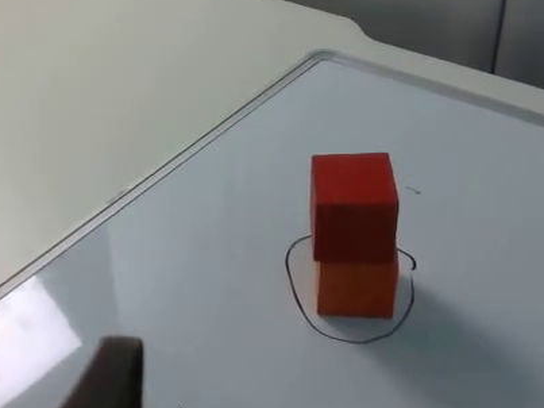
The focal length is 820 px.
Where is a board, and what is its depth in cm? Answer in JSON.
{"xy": [487, 383], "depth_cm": 49.7}
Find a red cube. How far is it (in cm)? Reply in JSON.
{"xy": [355, 199], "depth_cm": 48.8}
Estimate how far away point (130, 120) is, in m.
0.772
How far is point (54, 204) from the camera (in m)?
0.680
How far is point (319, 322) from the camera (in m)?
0.544
